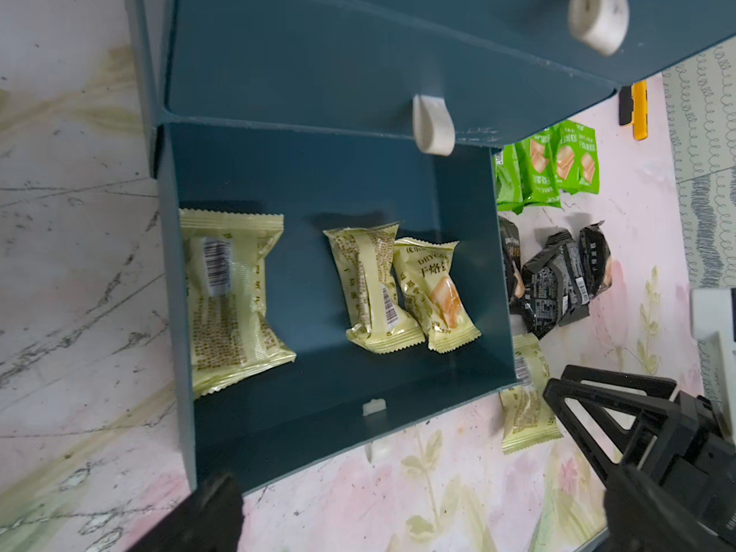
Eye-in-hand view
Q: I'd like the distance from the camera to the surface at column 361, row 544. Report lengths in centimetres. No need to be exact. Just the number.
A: 24
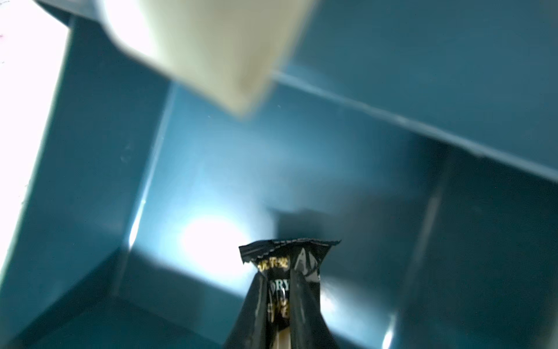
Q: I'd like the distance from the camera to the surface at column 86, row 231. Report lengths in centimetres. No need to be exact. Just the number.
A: 11
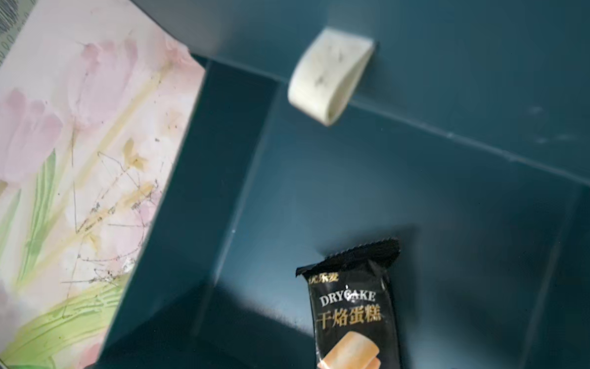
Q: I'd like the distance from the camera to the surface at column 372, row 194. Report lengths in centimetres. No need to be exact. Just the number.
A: 18
